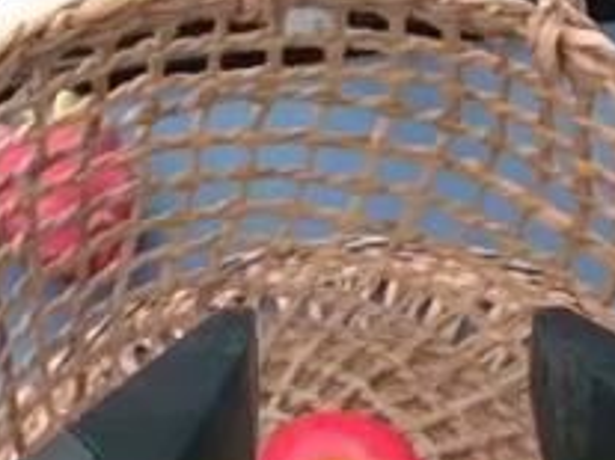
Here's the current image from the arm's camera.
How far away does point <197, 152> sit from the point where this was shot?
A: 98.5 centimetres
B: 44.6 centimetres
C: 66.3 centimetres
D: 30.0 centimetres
B
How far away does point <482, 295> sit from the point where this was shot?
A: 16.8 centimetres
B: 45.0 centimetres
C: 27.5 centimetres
B
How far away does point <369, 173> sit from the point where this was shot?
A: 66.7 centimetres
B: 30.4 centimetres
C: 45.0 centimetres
C
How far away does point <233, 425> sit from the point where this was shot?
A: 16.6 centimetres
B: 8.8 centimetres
B
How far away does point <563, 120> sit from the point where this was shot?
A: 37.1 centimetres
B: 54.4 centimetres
A
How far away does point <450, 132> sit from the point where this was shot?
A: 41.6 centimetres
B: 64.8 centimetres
A
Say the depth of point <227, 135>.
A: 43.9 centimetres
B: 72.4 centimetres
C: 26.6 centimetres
A
